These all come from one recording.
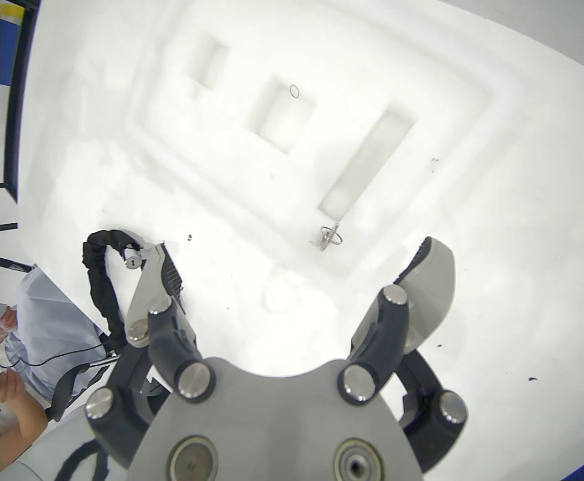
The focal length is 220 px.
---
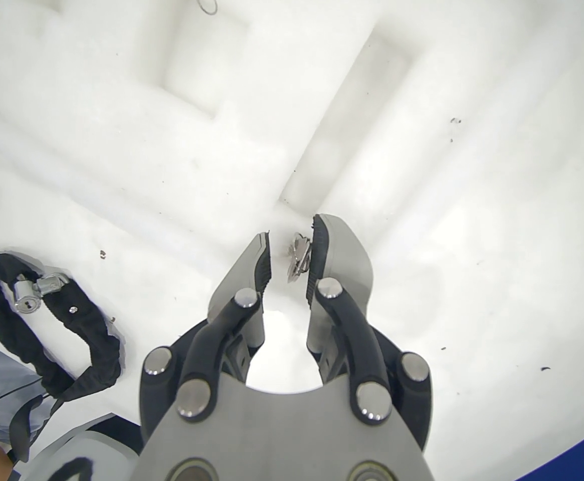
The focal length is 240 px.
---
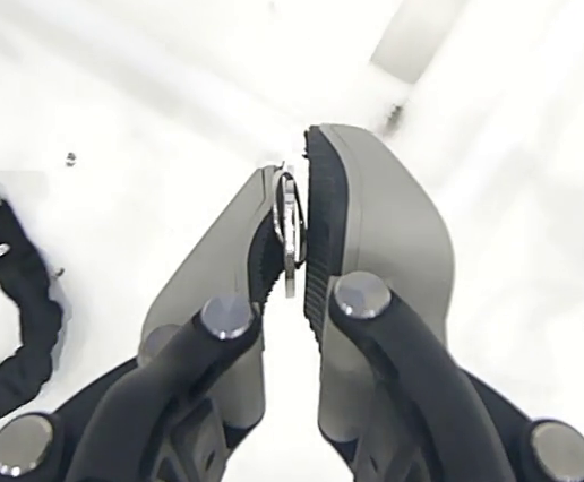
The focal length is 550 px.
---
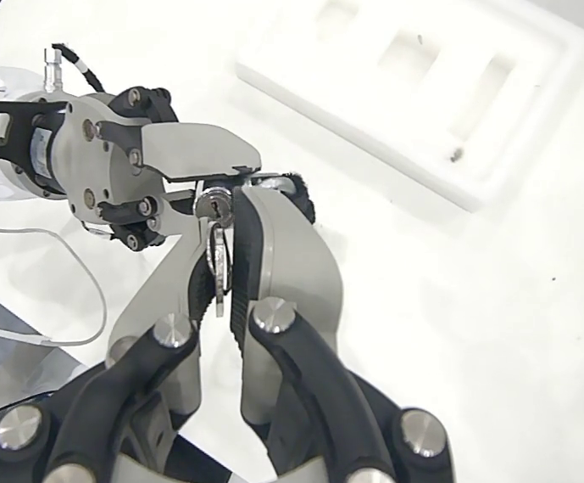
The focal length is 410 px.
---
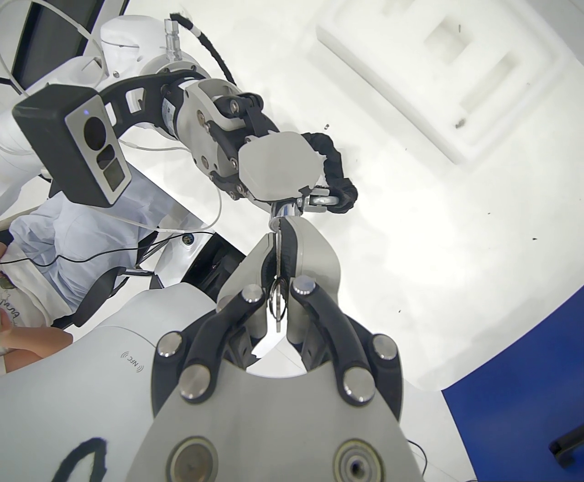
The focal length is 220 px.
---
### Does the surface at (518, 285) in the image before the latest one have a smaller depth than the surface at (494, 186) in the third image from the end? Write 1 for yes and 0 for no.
0

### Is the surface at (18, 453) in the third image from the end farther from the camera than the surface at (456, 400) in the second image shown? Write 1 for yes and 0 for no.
0

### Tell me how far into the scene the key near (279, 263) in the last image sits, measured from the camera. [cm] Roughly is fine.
approximately 12 centimeters

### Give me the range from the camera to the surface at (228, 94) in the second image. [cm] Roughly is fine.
approximately 12 centimeters

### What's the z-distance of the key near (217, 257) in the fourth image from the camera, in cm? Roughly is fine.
approximately 12 centimeters

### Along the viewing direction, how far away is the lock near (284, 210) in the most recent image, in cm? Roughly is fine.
approximately 14 centimeters

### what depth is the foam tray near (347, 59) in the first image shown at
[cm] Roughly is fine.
approximately 16 centimeters

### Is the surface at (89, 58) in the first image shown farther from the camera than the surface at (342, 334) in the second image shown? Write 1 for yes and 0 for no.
1

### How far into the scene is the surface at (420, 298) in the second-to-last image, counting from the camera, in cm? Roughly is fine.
approximately 44 centimeters

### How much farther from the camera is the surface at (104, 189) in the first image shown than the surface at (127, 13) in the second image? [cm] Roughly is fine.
22 centimeters

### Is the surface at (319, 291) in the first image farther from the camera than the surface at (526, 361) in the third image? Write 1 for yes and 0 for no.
0

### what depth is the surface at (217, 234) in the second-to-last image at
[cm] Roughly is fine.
approximately 12 centimeters

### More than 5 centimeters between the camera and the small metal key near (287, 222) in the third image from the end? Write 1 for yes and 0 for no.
1

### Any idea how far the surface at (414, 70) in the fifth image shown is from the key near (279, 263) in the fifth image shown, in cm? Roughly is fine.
approximately 35 centimeters

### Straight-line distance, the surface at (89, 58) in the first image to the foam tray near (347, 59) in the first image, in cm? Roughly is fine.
approximately 38 centimeters

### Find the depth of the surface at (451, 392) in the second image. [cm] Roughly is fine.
approximately 22 centimeters

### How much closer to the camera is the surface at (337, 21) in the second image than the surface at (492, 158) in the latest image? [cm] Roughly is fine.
23 centimeters

